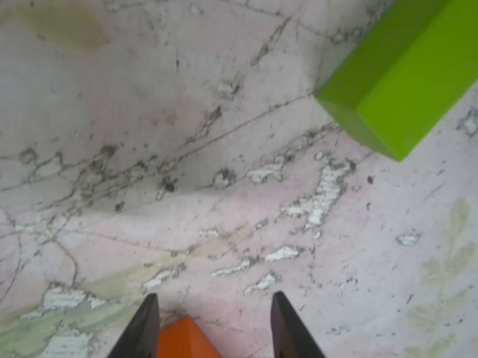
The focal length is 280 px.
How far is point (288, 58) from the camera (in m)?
0.113
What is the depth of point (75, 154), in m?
0.111
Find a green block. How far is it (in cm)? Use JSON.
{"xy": [459, 14], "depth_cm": 8.7}
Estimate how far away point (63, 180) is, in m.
0.113
